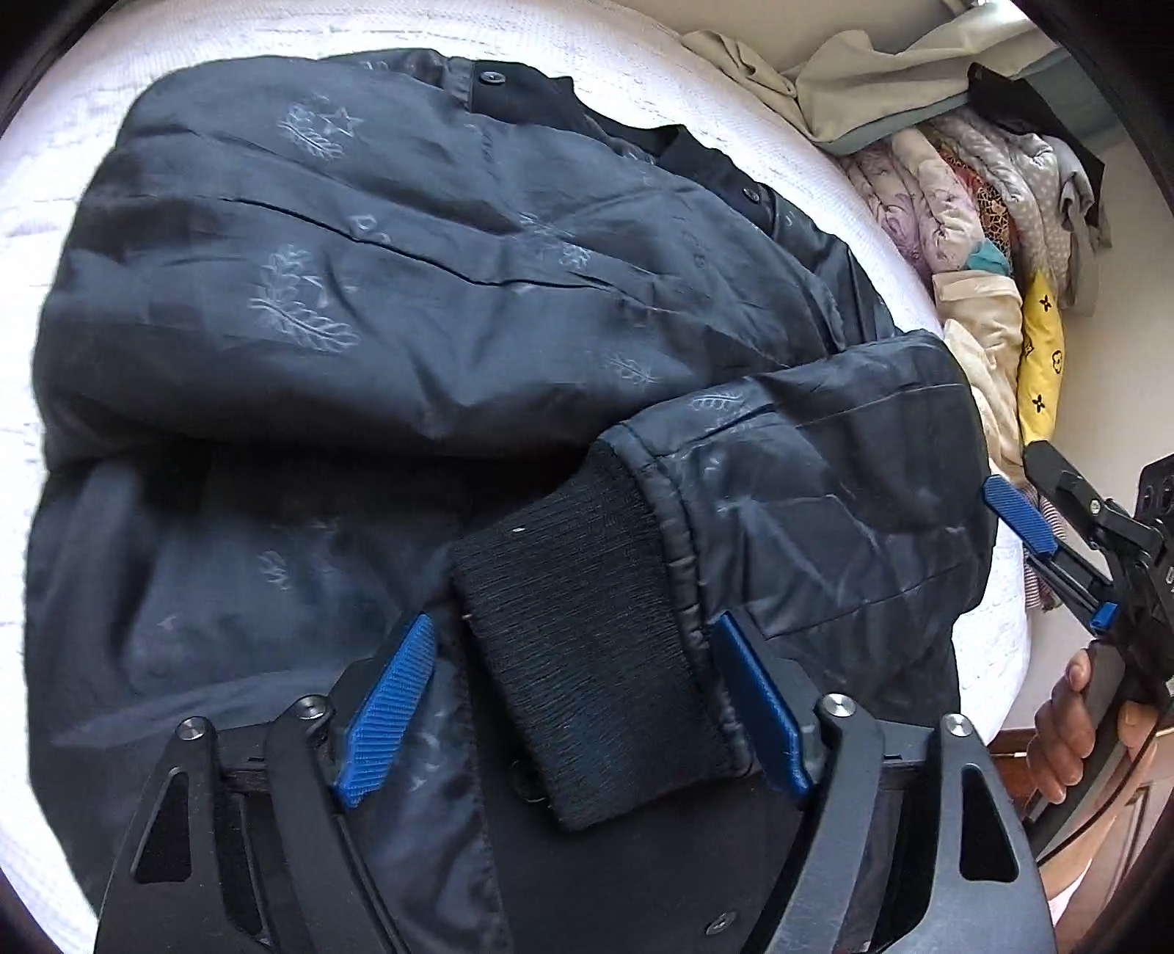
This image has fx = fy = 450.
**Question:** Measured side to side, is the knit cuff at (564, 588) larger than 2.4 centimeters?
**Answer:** yes

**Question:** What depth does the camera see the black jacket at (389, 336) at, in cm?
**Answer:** 10.0 centimeters

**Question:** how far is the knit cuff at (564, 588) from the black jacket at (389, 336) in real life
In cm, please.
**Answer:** 7.8 centimeters

